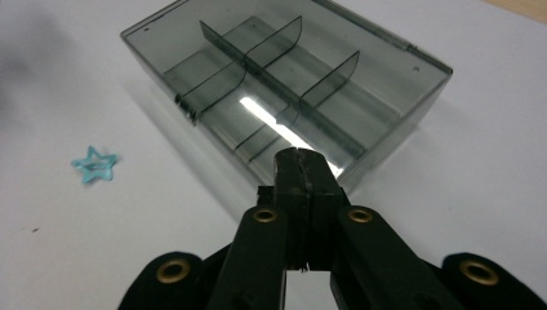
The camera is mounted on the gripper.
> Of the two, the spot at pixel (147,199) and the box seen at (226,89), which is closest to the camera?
The spot at pixel (147,199)
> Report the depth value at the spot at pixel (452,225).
About 162 mm
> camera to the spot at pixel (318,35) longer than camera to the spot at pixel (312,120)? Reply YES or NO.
YES
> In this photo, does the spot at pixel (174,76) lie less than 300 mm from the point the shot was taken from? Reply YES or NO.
YES
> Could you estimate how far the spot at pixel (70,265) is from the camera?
About 170 mm
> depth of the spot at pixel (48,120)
About 231 mm
